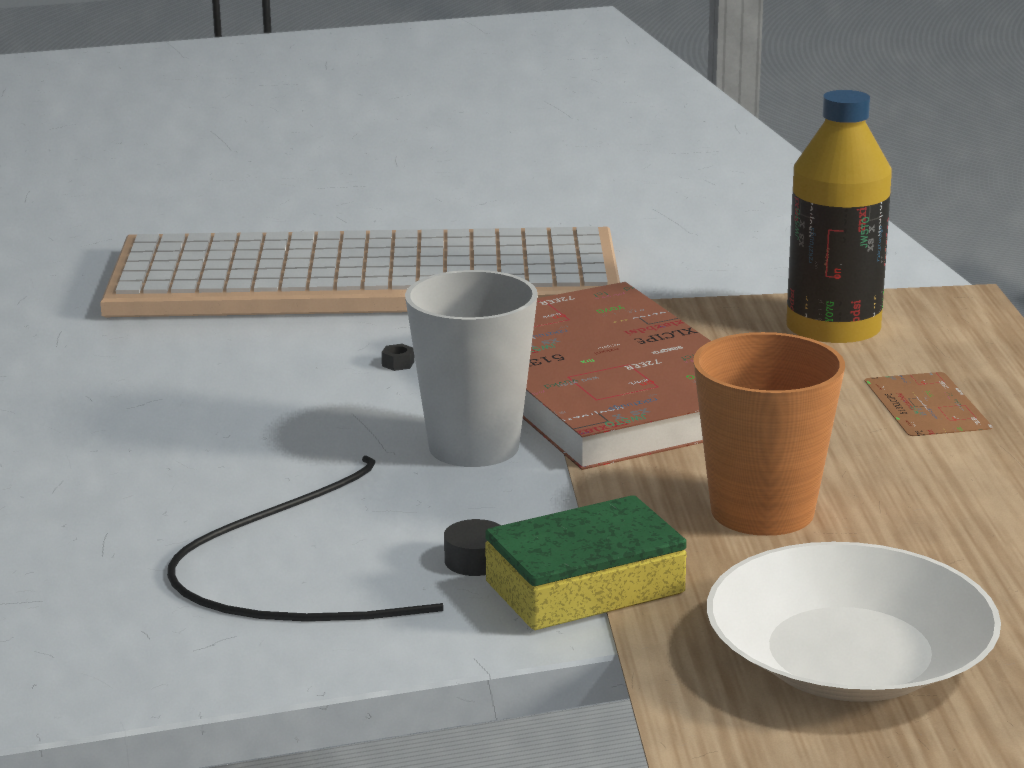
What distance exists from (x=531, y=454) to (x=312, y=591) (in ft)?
0.66

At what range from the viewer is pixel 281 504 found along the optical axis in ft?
4.01

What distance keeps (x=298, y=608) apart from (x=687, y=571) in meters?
0.21

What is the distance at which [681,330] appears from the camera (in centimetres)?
139.8

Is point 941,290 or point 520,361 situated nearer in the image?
point 520,361

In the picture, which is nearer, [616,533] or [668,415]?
[616,533]

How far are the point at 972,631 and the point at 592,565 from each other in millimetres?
191

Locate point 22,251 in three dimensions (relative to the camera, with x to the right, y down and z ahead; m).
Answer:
(-0.365, -0.099, 1.610)

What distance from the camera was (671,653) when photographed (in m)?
1.08

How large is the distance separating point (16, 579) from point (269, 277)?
403mm

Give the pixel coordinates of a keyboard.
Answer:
(339, 268)

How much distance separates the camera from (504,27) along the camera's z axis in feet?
7.16

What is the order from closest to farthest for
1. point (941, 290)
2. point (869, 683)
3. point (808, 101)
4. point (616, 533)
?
point (869, 683)
point (616, 533)
point (941, 290)
point (808, 101)

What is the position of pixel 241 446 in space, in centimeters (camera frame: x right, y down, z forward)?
(-16.3, 3.8, 130.3)

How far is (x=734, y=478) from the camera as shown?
1.18 metres

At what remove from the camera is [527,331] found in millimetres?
1250

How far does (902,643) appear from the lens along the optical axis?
1.08m

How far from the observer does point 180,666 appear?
107.5 centimetres

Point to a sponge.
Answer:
(585, 561)
